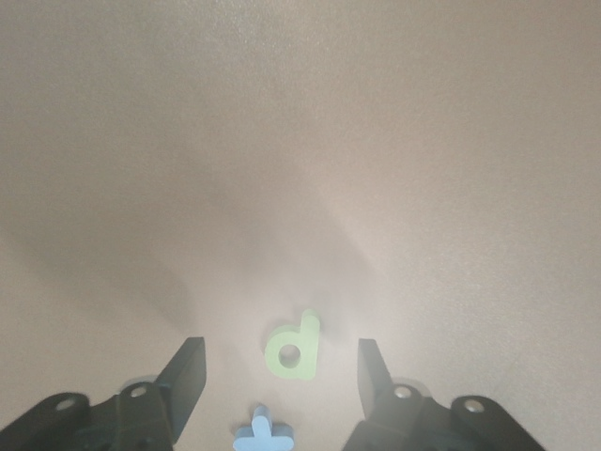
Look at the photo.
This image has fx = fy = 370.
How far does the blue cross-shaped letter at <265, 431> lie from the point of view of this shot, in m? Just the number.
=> 0.18
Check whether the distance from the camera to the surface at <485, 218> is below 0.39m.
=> Yes
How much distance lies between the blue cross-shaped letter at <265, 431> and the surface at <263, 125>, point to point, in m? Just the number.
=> 0.15
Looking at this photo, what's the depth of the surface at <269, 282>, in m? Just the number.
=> 0.17
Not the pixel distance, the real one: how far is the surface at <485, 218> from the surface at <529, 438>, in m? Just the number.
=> 0.10
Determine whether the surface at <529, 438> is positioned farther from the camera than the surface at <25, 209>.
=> No
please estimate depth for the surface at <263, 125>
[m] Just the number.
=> 0.16
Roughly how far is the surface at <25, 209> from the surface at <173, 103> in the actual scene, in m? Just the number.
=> 0.09
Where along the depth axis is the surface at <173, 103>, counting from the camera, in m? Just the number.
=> 0.16
